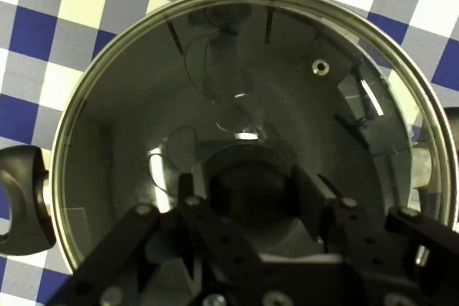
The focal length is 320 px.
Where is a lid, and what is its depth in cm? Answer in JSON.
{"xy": [256, 78], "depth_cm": 20.4}
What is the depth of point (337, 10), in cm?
19.1
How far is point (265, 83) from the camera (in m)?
0.203
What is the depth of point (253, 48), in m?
0.203
